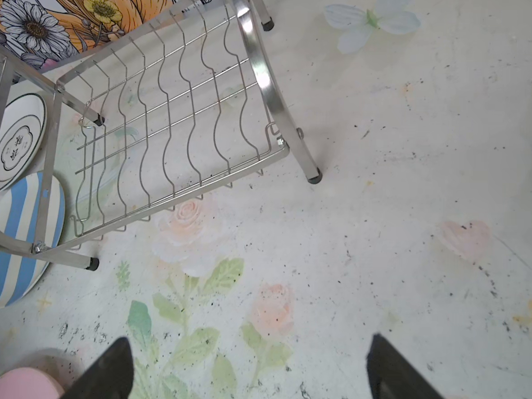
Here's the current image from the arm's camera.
How far apart sideways are the gripper tips and the pink plate at (19, 398), and in what direction? Use inches. Leave out the unit. Positive means left.
Answer: +10.8
What distance along the pointing axis separates the jaws from the pink plate at (19, 398)? Use inches. Leave out the unit.
Answer: 5.8
In the gripper's frame of reference, is the pink plate at (19, 398) up or down from the jaws' axis, and how much? Use inches. Leave out the unit. Positive means down.
Answer: +11.4
